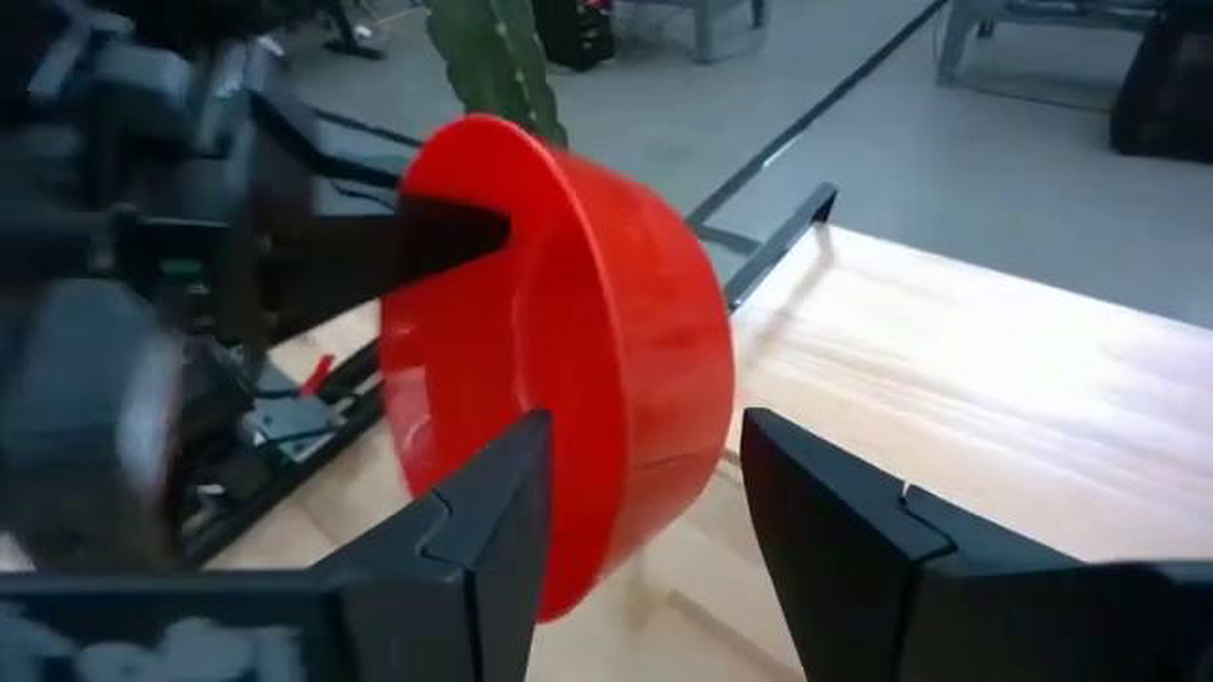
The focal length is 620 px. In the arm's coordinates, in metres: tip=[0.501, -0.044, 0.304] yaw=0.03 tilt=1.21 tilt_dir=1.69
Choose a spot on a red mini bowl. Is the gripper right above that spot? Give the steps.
Red mini bowl: pixel (575, 324)
Where the gripper would land: (674, 489)
Offset right in the picture: about -0.027 m
Offset up in the picture: about 0.074 m
Picture right, in the arm's axes = (cos(yaw), sin(yaw)) = (cos(0.03), sin(0.03)) = (1.000, 0.030)
Picture up, in the arm's axes = (-sin(yaw), cos(yaw)) = (-0.030, 1.000)
Move = offset right * picture right + offset up * picture up = -0.027 * (1.000, 0.030) + 0.074 * (-0.030, 1.000) = (-0.029, 0.073) m
New position = tip + move = (0.501, -0.044) + (-0.029, 0.073) = (0.472, 0.029) m
Length of the move = sqrt((-0.029)^2 + 0.073^2) = 0.079 m
Lined up (within 0.02 m)? 0.079 >= 0.02, so no
